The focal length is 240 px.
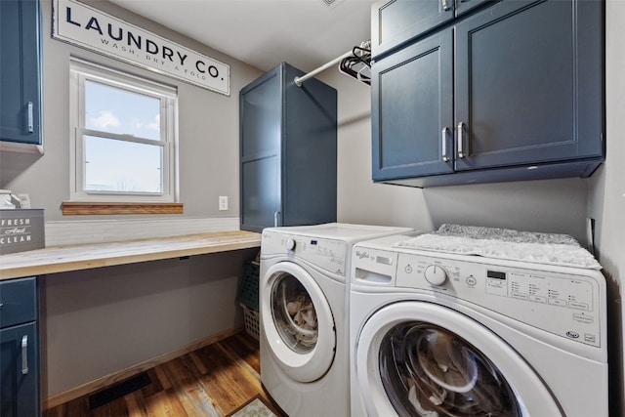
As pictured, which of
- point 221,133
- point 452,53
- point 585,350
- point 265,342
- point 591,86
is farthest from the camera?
point 221,133

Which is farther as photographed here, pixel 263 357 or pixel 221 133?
pixel 221 133

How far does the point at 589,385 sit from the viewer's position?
0.55 m

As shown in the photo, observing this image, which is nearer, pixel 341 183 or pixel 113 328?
pixel 113 328

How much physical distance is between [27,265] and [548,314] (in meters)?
1.67

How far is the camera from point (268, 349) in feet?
4.53

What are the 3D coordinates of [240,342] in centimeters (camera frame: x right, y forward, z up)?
(-59, 201, -110)

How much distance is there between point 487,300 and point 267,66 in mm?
2409

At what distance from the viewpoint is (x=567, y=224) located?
119 cm

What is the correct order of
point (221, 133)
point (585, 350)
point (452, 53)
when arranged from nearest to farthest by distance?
point (585, 350), point (452, 53), point (221, 133)

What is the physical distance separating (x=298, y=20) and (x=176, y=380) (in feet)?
8.25

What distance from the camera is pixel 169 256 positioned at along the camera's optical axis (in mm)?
1258

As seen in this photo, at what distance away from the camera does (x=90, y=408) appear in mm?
1348

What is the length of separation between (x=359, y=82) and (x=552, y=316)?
6.36 feet

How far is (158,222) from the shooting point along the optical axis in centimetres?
175

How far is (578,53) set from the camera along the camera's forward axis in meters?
0.79

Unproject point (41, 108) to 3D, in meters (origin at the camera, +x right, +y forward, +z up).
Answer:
(-1.24, 1.12, 0.46)

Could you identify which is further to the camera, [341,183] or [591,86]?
[341,183]

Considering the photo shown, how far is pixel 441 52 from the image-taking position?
3.55 ft

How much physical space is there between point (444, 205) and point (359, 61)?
109cm

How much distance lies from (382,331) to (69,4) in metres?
2.37

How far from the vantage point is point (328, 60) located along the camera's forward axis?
2.12 meters

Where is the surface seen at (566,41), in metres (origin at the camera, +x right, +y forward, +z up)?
(0.84, 0.81, 0.55)
